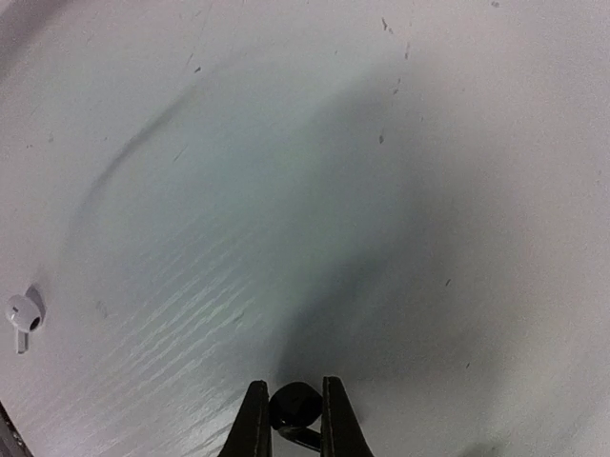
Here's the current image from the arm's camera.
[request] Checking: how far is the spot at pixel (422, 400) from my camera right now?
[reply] Roughly 96 mm from the viewpoint.
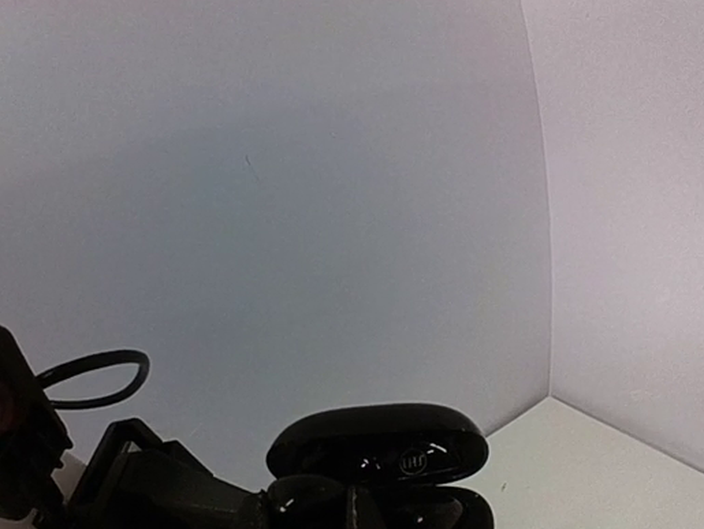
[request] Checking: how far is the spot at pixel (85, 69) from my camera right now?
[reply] Roughly 320 mm from the viewpoint.
